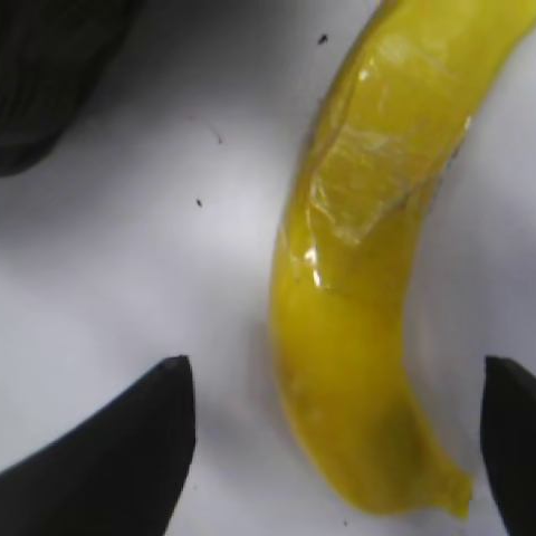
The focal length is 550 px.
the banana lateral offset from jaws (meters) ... right 0.021
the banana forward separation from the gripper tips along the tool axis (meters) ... 0.044
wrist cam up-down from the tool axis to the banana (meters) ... up 0.069
